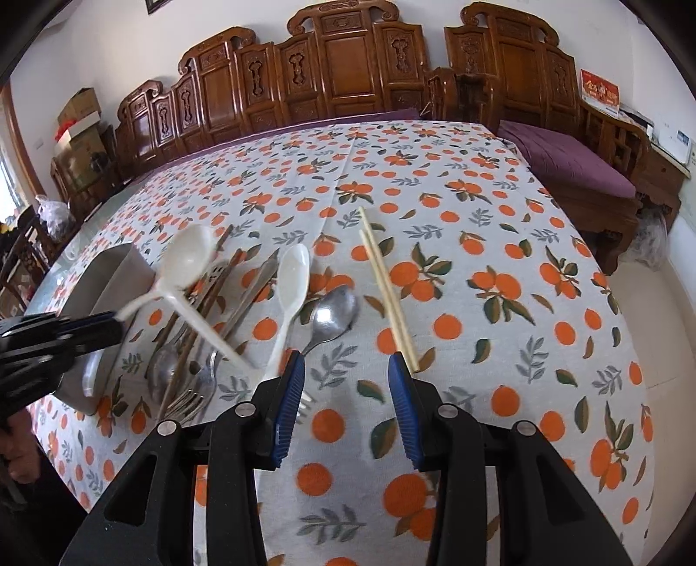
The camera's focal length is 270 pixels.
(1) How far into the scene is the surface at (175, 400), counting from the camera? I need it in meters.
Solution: 0.168
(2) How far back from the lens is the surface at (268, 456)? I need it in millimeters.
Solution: 63
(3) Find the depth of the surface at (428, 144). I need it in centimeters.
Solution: 40.7
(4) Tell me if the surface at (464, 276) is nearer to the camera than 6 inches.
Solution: No
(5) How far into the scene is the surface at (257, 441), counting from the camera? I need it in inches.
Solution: 2.7
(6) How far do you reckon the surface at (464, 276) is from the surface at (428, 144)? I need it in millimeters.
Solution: 323
